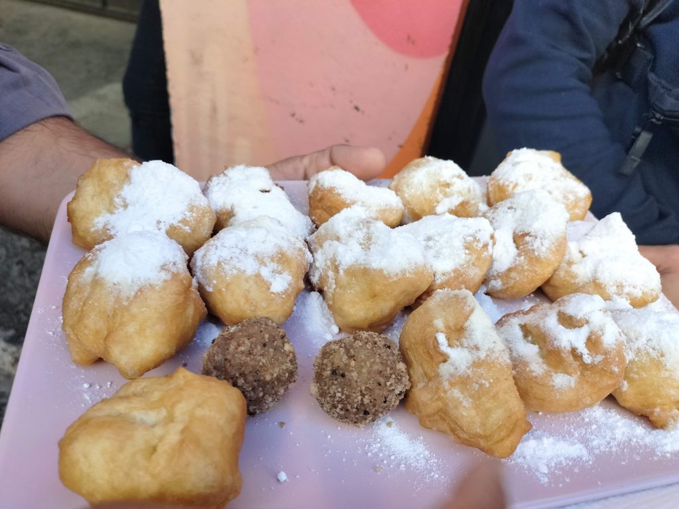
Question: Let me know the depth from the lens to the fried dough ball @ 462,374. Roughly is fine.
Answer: 12 inches

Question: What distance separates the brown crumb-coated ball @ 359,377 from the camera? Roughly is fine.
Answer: 11 inches

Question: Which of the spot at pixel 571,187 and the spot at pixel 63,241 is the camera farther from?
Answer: The spot at pixel 571,187

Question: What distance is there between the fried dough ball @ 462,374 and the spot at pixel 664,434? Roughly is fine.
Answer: 4 inches

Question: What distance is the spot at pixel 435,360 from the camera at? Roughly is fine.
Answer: 12 inches

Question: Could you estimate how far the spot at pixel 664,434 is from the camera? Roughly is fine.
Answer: 13 inches

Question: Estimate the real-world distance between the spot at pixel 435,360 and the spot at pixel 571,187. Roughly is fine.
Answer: 6 inches

